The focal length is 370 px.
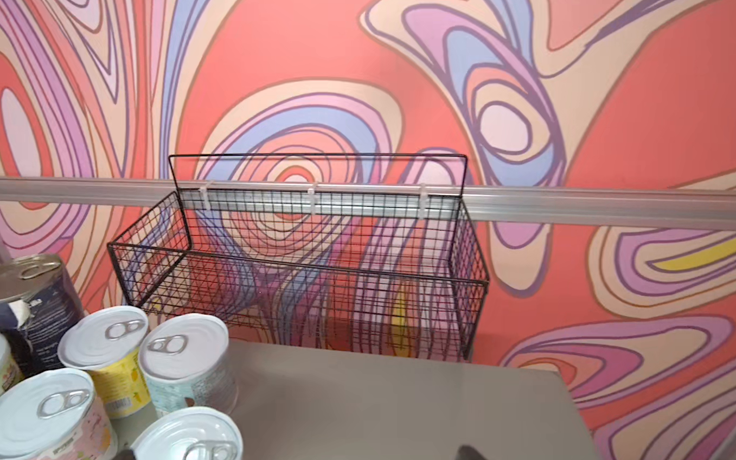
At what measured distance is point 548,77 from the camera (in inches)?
17.48

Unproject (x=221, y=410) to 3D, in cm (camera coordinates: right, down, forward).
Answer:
(-12.4, 14.4, 28.1)

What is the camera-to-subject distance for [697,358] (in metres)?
0.56

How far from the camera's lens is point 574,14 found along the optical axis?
0.42 metres

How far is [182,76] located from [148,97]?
6.1 centimetres

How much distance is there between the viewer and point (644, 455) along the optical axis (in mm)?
642

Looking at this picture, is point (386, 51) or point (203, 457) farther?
point (386, 51)

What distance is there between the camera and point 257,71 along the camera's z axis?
0.45 m

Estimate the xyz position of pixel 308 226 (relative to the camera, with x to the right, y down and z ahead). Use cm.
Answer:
(-9.1, -0.4, 52.9)

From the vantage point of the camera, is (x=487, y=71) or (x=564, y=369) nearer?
(x=487, y=71)

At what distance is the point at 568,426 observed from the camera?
318 millimetres

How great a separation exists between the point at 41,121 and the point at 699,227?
2.731 feet

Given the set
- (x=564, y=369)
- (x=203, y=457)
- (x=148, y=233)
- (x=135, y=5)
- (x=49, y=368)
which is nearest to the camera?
(x=203, y=457)

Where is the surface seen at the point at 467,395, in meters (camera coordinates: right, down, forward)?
(0.082, 0.136, 0.335)

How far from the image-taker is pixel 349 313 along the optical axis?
586 mm

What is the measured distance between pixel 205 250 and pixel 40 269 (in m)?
0.28

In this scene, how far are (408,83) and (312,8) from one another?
13.4cm

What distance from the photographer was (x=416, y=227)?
521 millimetres

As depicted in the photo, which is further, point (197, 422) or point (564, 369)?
point (564, 369)

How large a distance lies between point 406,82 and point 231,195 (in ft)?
0.81

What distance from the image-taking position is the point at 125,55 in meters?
0.44

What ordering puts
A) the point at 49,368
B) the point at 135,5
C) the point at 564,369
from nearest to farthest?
the point at 49,368 → the point at 135,5 → the point at 564,369

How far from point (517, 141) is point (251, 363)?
37.7cm
